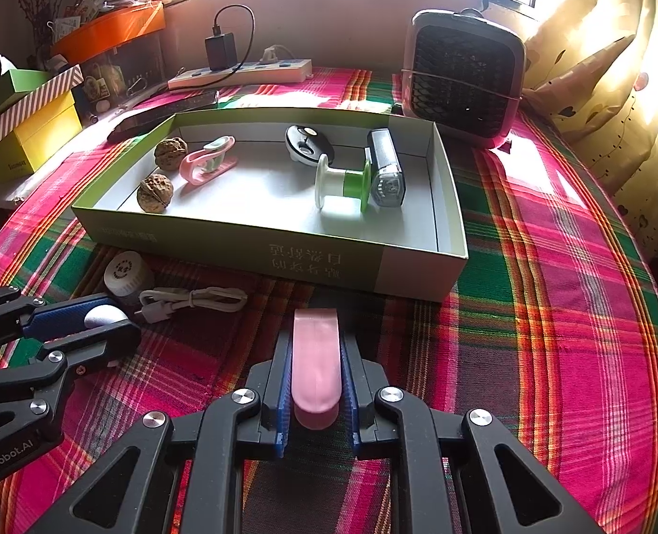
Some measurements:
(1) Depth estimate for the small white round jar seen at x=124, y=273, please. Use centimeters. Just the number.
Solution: 13
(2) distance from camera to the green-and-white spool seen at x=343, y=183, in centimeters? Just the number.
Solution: 17
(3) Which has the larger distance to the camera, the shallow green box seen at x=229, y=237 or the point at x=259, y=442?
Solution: shallow green box seen at x=229, y=237
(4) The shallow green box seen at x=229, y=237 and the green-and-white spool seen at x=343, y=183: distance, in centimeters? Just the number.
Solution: 7
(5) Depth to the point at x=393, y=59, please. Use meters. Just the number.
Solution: 0.45
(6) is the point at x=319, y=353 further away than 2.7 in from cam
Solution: Yes
